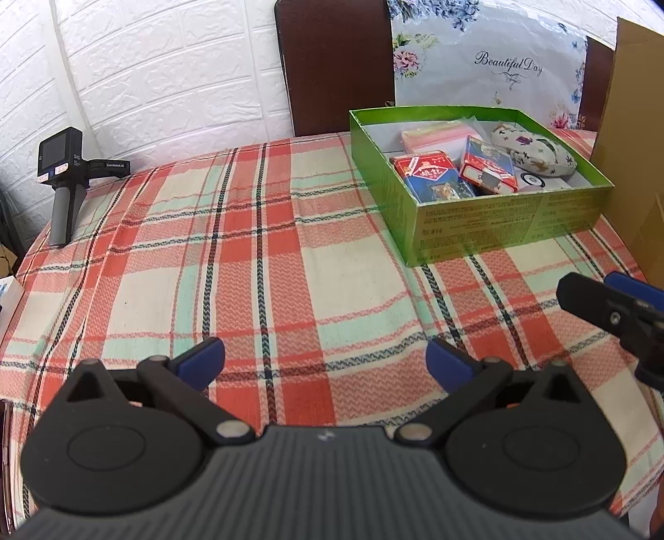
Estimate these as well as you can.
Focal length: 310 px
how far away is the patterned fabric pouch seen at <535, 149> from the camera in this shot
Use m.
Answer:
0.273
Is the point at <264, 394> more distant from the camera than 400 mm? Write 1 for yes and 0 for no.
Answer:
0
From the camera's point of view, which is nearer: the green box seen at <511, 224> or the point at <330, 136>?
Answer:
green box seen at <511, 224>
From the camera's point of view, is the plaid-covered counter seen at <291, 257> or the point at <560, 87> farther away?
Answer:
point at <560, 87>
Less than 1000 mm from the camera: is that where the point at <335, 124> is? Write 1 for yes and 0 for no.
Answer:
1
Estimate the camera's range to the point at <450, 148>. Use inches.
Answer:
12.8
